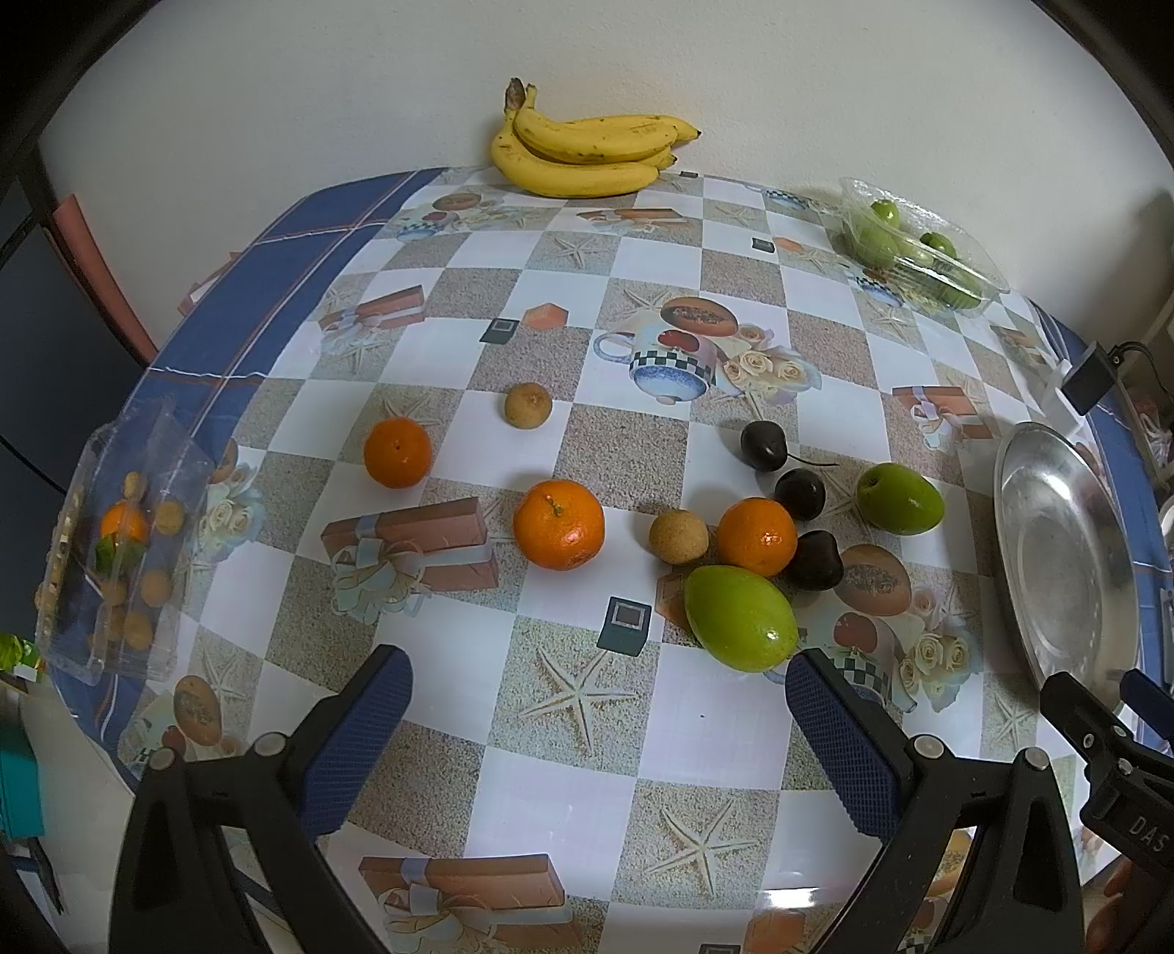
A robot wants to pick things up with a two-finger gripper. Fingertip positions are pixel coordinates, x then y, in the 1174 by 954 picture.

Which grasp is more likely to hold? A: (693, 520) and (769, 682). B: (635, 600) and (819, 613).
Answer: B

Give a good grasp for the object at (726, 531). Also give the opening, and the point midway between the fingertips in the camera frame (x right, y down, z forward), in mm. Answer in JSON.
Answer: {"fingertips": [[639, 603], [812, 594]], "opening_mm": 84, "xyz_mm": [61, 37, 195]}

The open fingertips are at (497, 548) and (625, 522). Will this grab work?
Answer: Yes

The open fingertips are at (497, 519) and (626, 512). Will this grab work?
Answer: Yes

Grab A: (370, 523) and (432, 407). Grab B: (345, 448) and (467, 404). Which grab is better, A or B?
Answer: A

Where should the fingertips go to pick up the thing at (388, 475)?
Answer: [[362, 495], [448, 432]]

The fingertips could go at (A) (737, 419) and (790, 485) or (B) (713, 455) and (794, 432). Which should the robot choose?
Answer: B

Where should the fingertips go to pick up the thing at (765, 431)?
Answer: [[705, 451], [809, 451]]

